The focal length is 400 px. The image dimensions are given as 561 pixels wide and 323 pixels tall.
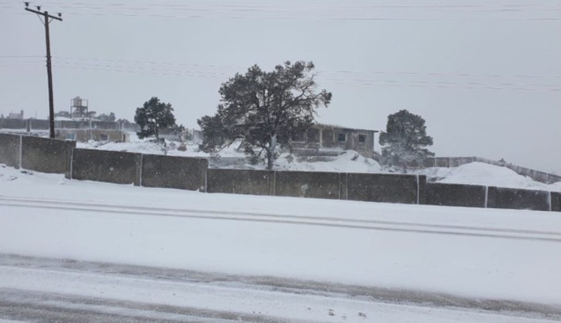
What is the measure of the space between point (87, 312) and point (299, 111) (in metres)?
32.7

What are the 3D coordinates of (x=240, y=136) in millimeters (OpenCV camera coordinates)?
(-3487, -2212, 35250)

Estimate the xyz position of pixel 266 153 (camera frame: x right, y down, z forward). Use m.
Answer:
(-1.27, -0.74, 36.38)

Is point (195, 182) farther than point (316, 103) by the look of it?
No

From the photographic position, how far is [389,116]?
46.9m

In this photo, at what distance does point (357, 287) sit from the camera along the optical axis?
18.9ft

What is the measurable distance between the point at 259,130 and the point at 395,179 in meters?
19.5

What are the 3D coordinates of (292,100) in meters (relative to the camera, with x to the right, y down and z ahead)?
(1.06, -5.53, 36.22)

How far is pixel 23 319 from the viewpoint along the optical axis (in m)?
4.29

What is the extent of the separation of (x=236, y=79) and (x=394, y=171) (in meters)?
20.3

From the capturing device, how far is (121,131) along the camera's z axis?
180ft

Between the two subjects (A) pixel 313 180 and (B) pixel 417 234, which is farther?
(A) pixel 313 180

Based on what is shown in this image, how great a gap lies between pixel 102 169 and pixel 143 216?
322 inches

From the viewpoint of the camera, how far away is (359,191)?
57.3 ft

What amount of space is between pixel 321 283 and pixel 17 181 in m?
14.7

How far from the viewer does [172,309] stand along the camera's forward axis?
4699 mm

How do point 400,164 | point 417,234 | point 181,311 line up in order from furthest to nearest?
point 400,164, point 417,234, point 181,311

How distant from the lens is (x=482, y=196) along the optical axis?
57.6 feet

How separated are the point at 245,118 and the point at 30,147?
20129 mm

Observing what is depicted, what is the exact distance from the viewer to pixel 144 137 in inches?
1752

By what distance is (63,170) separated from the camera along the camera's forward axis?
17.5m

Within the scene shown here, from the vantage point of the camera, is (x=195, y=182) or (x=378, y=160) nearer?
(x=195, y=182)

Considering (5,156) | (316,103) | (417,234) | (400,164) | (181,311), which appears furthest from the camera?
(400,164)
